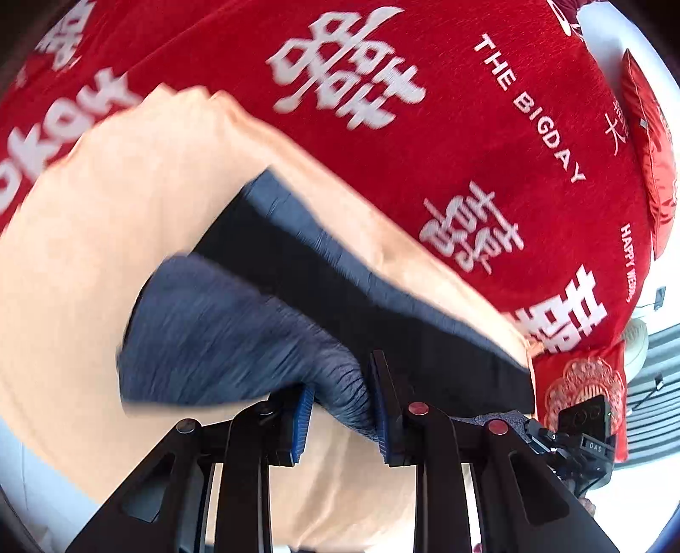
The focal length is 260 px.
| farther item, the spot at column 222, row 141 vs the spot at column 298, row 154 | the spot at column 298, row 154 |
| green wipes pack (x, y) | no green wipes pack visible |
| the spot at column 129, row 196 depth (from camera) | 23 cm |
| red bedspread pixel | column 489, row 141 |
